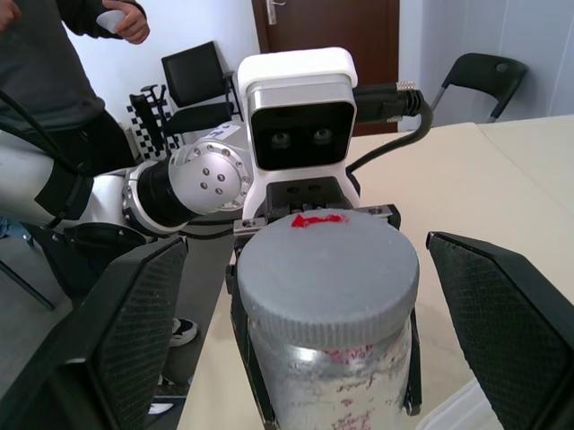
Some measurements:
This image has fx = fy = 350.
**Is the lid at (x=327, y=277)'s width under 10 centimeters? Reply YES or NO.**
YES

**The lid at (x=327, y=277) is how far from the camera? No need to be exact.**
9 centimeters

